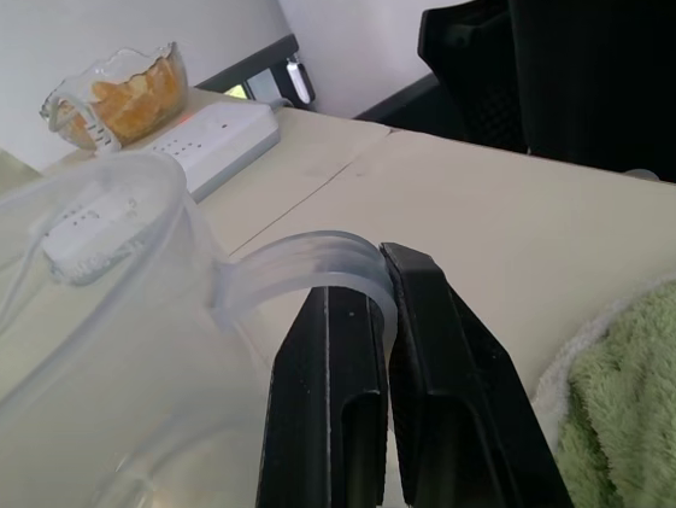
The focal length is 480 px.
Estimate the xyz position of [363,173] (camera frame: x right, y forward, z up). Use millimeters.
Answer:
(16, 299, 51)

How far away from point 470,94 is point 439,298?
0.782 m

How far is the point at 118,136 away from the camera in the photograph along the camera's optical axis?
46.4cm

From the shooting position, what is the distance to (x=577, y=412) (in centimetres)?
12.6

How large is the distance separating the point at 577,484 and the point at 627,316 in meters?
0.047

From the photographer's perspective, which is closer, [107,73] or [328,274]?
[328,274]

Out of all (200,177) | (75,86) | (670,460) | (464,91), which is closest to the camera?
(670,460)

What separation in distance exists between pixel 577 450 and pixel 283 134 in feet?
1.062

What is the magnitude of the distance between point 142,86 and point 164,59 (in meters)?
0.036

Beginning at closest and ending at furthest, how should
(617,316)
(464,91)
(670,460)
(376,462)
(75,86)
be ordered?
(376,462), (670,460), (617,316), (75,86), (464,91)

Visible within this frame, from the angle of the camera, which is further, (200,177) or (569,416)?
(200,177)

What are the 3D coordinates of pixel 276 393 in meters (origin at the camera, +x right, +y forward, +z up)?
(-0.008, 0.063, -0.019)

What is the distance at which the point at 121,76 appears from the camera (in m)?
0.501

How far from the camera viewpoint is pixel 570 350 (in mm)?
143

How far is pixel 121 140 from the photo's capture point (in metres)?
0.466

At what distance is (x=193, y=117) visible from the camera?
42.2cm

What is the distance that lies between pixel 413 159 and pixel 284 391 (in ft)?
0.812

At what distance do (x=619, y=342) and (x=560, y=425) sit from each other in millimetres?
27

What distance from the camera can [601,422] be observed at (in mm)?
112

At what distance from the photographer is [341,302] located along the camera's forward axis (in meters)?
0.073

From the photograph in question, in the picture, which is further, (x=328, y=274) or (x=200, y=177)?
(x=200, y=177)

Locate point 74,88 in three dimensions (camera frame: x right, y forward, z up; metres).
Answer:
(-0.276, 0.478, 0.173)

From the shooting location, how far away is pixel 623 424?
0.353 ft
